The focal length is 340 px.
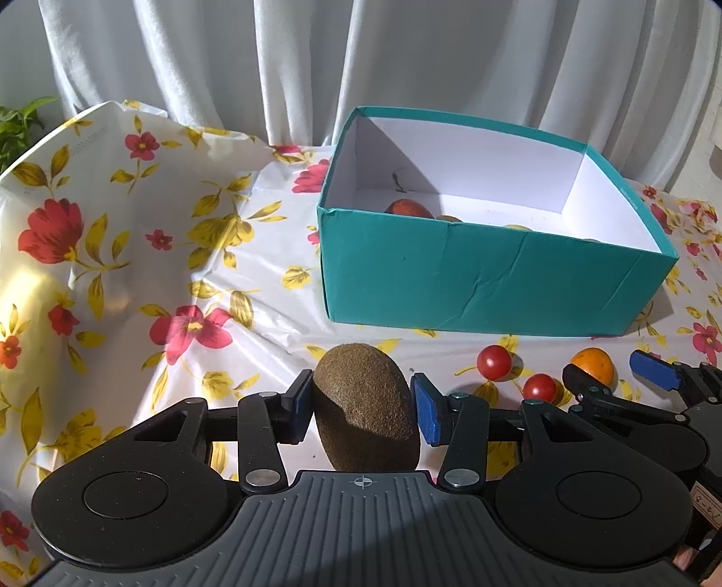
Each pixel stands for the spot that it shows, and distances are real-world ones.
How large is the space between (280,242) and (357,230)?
164 mm

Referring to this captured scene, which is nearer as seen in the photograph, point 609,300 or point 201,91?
point 609,300

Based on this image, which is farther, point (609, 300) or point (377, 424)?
point (609, 300)

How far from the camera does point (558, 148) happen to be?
1.060ft

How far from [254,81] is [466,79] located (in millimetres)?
316

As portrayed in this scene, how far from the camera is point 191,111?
0.388 metres

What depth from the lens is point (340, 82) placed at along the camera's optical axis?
1.322 feet

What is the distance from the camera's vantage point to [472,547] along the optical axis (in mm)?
41

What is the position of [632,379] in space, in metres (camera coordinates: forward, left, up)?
(0.231, -0.253, -0.076)

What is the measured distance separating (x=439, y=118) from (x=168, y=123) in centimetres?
32.1

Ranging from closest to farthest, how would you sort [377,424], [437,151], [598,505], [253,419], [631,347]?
[598,505] < [253,419] < [377,424] < [631,347] < [437,151]

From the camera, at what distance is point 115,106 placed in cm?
26.5

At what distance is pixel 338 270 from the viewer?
22.8 cm

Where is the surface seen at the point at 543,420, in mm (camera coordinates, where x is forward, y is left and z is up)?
(82, -52, -35)

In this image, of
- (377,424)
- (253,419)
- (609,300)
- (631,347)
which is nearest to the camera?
(253,419)

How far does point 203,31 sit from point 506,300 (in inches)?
20.24

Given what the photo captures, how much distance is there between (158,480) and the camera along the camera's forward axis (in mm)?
53

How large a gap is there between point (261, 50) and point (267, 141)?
153 millimetres

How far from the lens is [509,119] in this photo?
46.3cm

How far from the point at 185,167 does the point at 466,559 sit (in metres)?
0.432

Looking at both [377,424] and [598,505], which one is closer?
[598,505]

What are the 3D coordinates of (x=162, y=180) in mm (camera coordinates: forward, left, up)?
(324, 229, 135)

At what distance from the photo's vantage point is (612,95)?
377 millimetres
